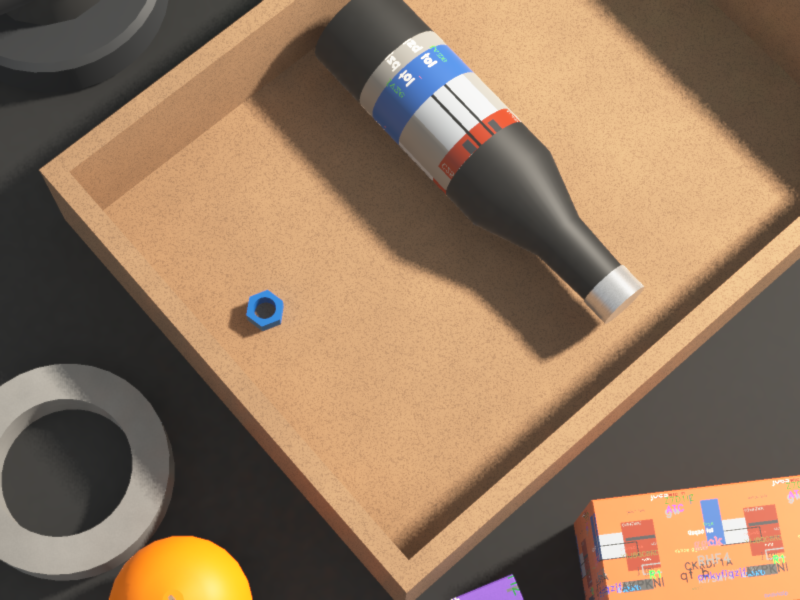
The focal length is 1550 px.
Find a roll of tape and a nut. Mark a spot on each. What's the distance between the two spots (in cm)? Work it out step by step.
Roll of tape: at (141, 492), depth ≈ 83.4 cm
Nut: at (257, 301), depth ≈ 88.2 cm
Gap across the image ≈ 11.8 cm
Depth gap = 88.2 - 83.4 = 4.8 cm
Straight-line distance = √(gap across the image² + depth gap²) = √(11.8² + 4.8²) = 12.7 cm
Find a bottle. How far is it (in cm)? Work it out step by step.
Pixel: (469, 144)
Edges: (340, 10), (626, 306)
Size in pixels = √((626 - 340)² + (306 - 10)²) = 412 px
Real size ≈ 23.4 cm
Depth = focal length · real size / size in pixels = 1550 · 23.4 / 412 = 88.0 cm
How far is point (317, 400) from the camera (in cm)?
87.3
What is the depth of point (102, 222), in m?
0.826
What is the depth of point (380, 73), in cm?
87.6
